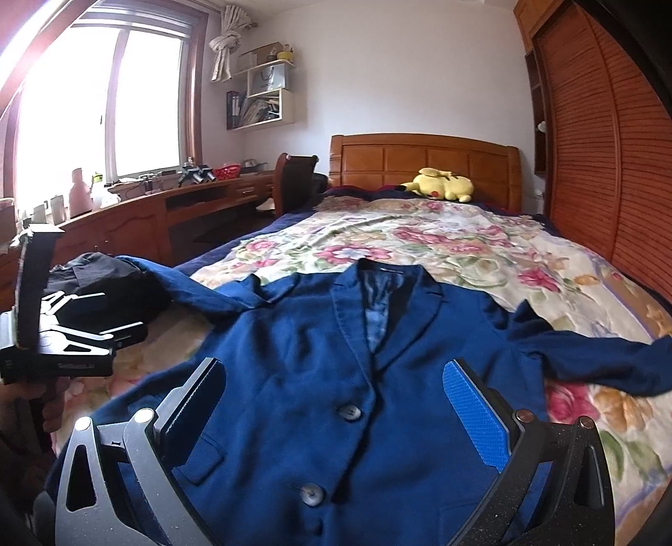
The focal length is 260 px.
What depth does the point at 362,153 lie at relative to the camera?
1.703 m

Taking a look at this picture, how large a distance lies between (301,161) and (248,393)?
1356 mm

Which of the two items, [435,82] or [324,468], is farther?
[435,82]

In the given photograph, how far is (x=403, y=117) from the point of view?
1559 millimetres

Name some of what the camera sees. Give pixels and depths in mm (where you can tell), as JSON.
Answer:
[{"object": "chair", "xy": [293, 181], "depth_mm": 1334}, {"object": "long desk", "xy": [138, 219], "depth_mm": 872}, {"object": "dark blue blazer", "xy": [318, 361], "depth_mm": 311}, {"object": "slatted wooden wardrobe", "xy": [601, 147]}, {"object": "yellow plush toy", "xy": [441, 185], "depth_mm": 1410}, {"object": "wooden headboard", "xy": [424, 160], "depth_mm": 1572}]

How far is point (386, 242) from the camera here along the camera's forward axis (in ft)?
2.686

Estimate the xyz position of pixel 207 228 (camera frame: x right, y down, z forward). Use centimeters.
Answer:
(-81.4, -37.3, 147.7)

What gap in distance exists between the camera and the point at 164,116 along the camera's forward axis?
1.233 m

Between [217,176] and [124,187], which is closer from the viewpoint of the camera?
[124,187]

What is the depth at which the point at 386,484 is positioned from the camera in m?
0.159

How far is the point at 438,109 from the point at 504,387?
6.351ft

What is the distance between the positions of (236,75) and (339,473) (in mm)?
2543

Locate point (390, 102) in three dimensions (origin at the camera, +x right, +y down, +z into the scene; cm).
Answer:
(41.1, -137.3, 153.6)

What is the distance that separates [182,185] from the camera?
1332mm

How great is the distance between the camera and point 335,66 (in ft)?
4.937

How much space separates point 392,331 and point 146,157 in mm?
1849

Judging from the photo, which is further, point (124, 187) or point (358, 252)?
point (124, 187)

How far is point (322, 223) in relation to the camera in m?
1.129
